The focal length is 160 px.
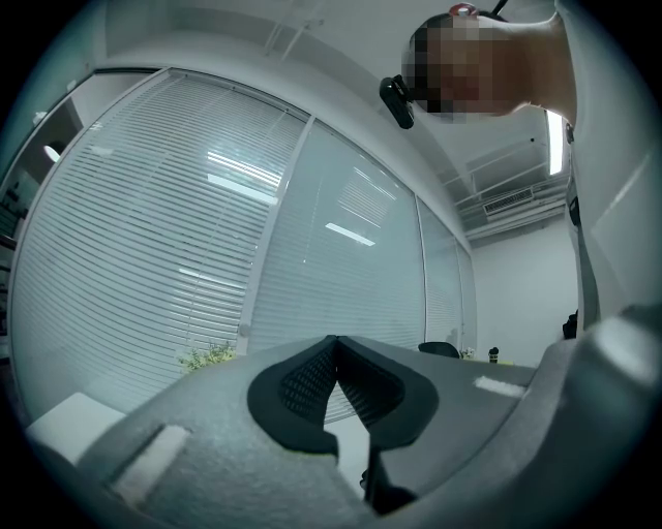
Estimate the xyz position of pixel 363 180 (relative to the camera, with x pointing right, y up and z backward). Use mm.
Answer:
(200, 537, -932)

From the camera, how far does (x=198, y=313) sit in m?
0.359

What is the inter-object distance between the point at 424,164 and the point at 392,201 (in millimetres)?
1641

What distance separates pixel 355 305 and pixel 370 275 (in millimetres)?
180

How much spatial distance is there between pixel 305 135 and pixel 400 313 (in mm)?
1171

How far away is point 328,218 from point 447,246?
1631 mm

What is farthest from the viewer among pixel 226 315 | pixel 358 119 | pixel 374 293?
pixel 358 119

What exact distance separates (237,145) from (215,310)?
68.3cm

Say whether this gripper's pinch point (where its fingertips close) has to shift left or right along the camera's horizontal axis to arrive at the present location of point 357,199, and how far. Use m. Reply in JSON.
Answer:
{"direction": "right", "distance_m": 0.133}

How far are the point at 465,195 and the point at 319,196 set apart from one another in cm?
323.5

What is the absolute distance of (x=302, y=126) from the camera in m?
0.771

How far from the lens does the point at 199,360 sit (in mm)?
253

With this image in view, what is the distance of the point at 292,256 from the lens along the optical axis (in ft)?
1.846

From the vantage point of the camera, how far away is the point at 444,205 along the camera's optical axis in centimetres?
193.3

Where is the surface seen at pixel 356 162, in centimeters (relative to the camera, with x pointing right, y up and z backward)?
(16.0, 67.9, -94.3)

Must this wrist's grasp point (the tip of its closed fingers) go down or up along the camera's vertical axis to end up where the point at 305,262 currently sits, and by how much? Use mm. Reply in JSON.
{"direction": "up", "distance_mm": 53}

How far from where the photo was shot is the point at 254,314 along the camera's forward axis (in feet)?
1.469

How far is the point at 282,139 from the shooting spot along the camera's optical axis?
0.670 m

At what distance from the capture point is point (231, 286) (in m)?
0.430

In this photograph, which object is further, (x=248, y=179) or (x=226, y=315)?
(x=248, y=179)

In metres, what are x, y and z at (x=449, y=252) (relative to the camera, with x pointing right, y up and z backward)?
(1.373, 0.121, -1.585)

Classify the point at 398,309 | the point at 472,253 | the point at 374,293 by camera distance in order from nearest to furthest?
the point at 374,293 → the point at 398,309 → the point at 472,253

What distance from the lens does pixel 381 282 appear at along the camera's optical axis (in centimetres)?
79.4

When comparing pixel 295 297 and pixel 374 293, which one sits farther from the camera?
pixel 374 293

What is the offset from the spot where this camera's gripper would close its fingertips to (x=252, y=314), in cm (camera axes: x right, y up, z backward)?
(-25.7, -10.9, -33.3)

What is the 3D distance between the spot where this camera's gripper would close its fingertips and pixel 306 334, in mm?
472
